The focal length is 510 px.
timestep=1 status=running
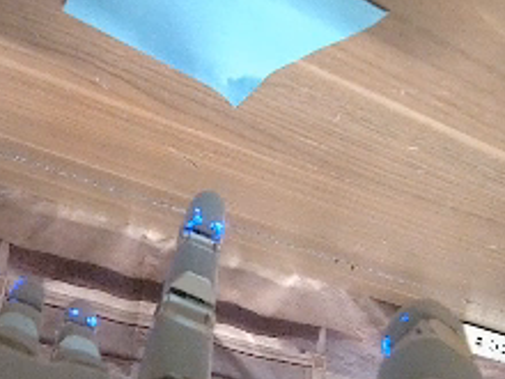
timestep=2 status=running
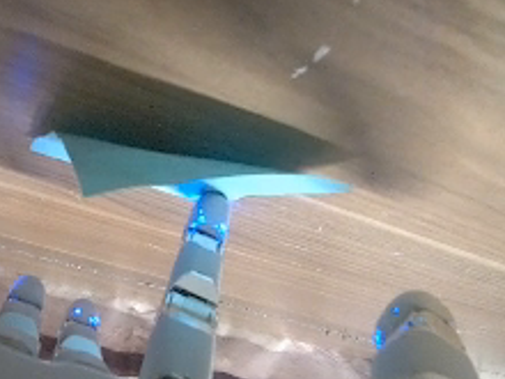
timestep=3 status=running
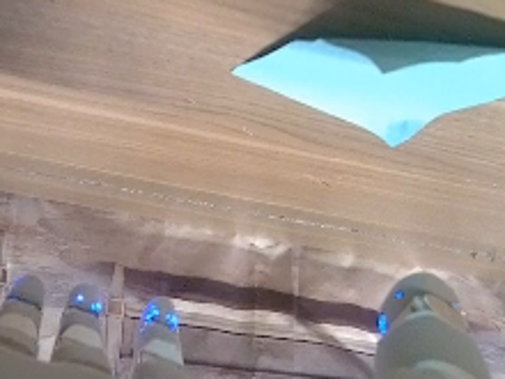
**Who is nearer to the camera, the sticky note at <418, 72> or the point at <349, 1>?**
point at <349, 1>

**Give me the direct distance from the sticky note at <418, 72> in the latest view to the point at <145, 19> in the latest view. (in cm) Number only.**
8.1

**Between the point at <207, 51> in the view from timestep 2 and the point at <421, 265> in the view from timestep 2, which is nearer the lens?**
point at <207, 51> in the view from timestep 2

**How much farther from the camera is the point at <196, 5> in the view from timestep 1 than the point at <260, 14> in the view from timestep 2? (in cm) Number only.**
6.0

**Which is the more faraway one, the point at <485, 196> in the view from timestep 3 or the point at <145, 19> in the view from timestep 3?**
point at <485, 196> in the view from timestep 3

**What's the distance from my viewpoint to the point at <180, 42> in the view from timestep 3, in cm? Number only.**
17.2

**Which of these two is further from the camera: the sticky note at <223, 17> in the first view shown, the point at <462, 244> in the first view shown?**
point at <462, 244> in the first view shown

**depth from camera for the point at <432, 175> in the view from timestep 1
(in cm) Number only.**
28.1

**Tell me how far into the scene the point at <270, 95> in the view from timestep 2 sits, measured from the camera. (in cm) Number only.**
12.2

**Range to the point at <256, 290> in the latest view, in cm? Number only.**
80.0

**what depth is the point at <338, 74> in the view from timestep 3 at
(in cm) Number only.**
17.5

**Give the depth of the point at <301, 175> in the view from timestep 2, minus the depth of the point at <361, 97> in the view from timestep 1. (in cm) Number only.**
-5.5

